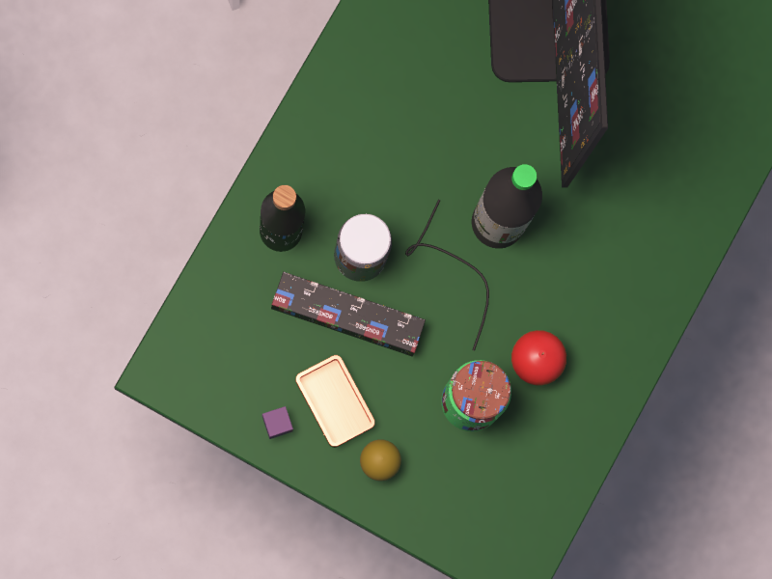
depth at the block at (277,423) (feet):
10
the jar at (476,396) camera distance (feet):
10
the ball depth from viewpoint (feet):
10
